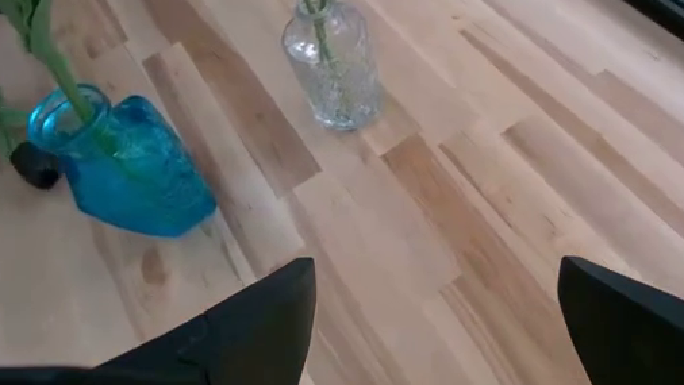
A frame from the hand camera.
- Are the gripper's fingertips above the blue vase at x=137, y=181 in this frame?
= no
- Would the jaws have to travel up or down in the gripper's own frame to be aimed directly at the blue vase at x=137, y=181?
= down
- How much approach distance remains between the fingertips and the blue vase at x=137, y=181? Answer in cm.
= 17
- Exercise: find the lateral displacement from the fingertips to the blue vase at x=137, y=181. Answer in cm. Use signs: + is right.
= -18
